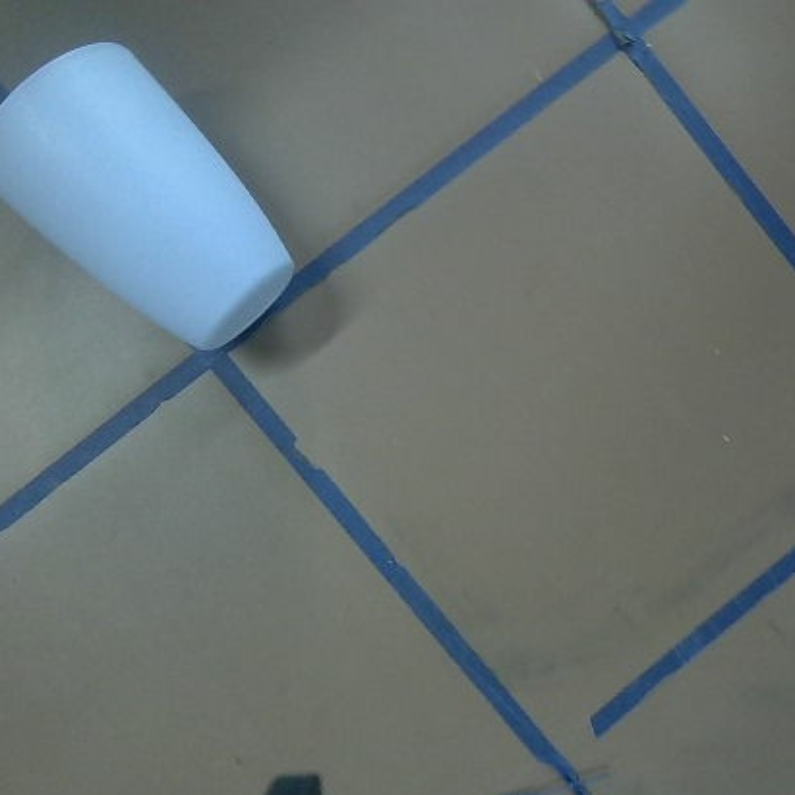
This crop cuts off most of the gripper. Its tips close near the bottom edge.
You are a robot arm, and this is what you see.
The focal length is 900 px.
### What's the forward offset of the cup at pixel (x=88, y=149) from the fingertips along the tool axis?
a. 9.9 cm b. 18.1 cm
b

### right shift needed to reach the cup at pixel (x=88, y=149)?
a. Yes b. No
b

